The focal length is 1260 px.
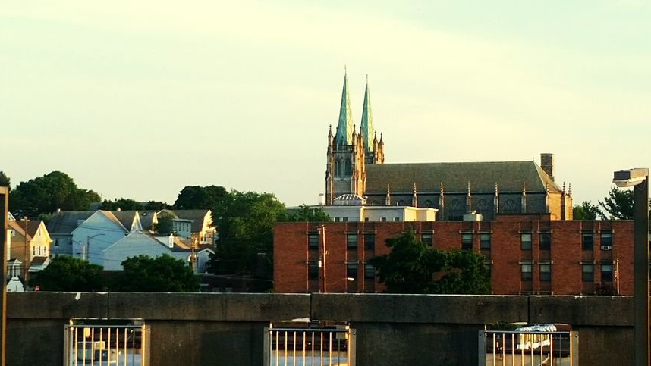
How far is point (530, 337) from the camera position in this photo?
1734 cm

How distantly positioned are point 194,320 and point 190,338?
0.91 ft

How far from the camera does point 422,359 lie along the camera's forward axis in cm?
1768

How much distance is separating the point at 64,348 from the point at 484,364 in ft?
19.8

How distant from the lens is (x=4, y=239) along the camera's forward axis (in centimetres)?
1821

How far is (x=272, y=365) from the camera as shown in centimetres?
1780

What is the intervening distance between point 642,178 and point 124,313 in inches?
295

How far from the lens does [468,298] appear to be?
57.4ft

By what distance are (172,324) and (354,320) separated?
8.72 feet

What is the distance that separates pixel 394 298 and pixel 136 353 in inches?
152

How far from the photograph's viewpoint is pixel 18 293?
60.4 ft

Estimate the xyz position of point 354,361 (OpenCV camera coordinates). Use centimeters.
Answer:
(41, 251, 1781)

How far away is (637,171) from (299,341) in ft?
17.2

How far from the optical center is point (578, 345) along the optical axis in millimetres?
17334

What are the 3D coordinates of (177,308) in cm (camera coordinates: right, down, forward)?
(-214, 181, 1816)

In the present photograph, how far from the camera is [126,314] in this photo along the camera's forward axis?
59.4ft

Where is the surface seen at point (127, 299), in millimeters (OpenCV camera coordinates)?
(-2855, 1689, 18174)

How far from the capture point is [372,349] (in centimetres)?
1781
